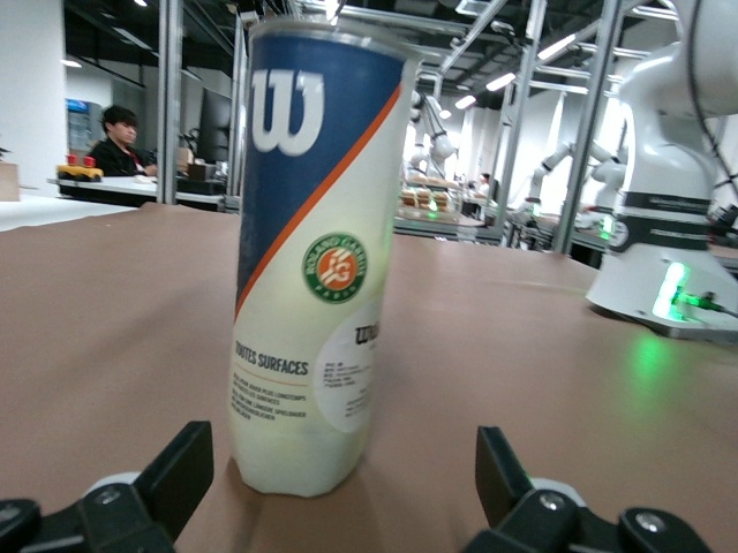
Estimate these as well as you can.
The true length of the can at (314,259), not its pixel size, is 21 cm.
From the image, the width of the can at (314,259) is estimated at 7 cm.
